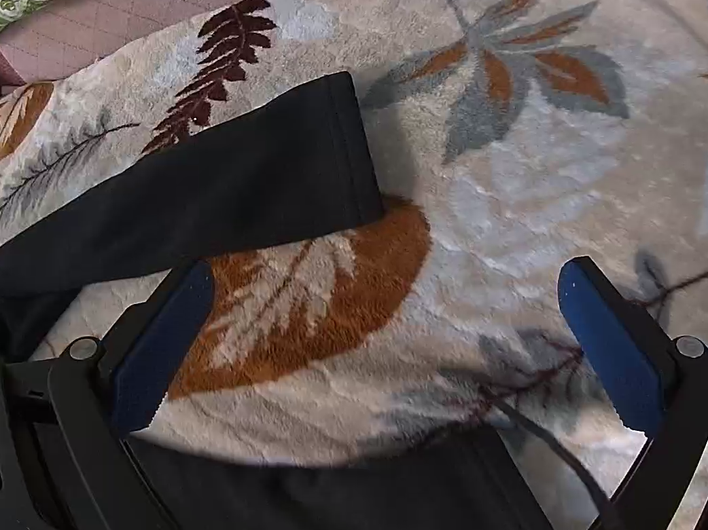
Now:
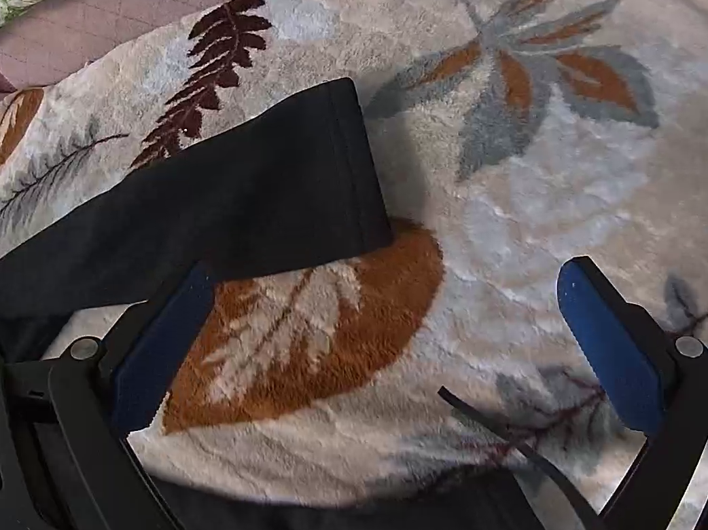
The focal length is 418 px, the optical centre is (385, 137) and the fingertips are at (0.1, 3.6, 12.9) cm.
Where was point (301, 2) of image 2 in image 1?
[303, 5]
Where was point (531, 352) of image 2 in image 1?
[510, 316]
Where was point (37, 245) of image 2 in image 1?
[46, 227]
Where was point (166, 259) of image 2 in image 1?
[173, 242]
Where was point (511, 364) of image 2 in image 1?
[493, 327]
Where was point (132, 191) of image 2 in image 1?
[143, 175]
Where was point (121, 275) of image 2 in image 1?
[132, 252]
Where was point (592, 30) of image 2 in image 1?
[569, 32]
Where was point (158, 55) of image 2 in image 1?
[169, 51]
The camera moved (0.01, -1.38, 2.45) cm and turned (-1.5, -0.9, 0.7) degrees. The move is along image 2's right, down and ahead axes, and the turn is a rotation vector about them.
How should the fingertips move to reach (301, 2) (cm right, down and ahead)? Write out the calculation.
Match in image 1: (303, 5)
Lens distortion: small
With the camera's turn undone = (303, 5) rotated by (1.5, 0.9, -0.7) degrees = (307, -6)
Shift in y = -6 - 2 = -8 px, too small to triangulate
Depth by eye ≈ 27.9 cm
Right of the camera ≈ -5.9 cm
Down from the camera ≈ -9.5 cm
From the fingertips = (right, down, depth) - fingertips = (-5.9, -9.5, 27.9) - (0.1, 3.6, 12.9) = (-6.0, -13.1, 15.0) cm
Between the fingers? no
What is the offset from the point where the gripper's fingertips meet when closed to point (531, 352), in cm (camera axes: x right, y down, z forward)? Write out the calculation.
Match in image 1: (510, 316)
Lens distortion: too large to triangulate
Depth by eye ≈ 15.5 cm
Right of the camera ≈ 6.3 cm
Down from the camera ≈ 9.3 cm
From the fingertips = (right, down, depth) - fingertips = (6.3, 9.3, 15.5) - (0.1, 3.6, 12.9) = (6.2, 5.7, 2.6) cm
Between the fingers? no
